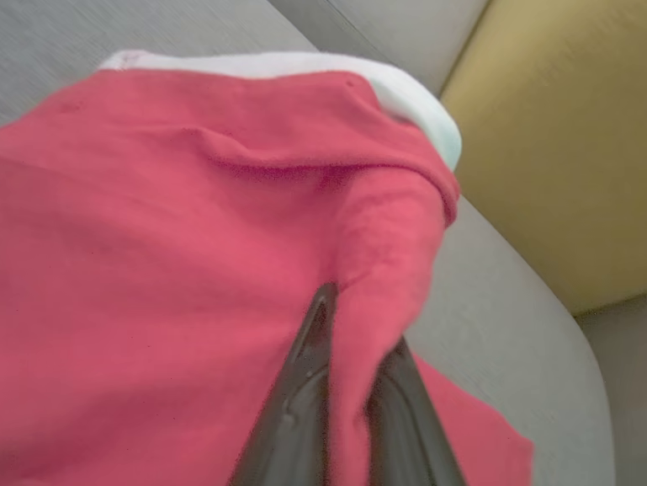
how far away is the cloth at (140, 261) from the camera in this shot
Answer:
11.7 cm
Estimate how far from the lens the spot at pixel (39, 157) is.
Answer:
12.6 cm
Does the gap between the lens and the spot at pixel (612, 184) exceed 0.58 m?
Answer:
no
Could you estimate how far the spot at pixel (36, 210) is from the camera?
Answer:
12.0 cm
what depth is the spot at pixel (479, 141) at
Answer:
42.7 cm
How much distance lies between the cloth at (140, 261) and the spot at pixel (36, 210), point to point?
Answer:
3.3 cm
